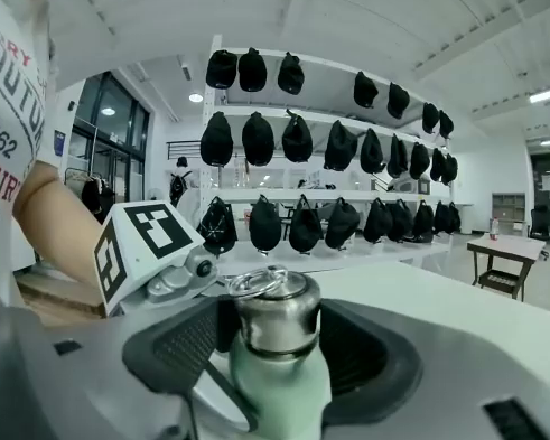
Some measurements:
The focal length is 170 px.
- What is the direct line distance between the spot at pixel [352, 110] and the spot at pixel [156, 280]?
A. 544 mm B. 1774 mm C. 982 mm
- B. 1774 mm
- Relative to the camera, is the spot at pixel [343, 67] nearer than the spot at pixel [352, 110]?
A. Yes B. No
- A. Yes
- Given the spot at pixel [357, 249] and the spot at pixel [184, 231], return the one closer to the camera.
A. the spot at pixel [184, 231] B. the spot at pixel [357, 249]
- A. the spot at pixel [184, 231]
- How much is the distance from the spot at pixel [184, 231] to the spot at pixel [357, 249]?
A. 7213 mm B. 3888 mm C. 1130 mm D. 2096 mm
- C. 1130 mm
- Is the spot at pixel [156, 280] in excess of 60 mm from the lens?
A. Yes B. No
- A. Yes
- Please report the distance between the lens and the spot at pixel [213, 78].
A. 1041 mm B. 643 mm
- B. 643 mm
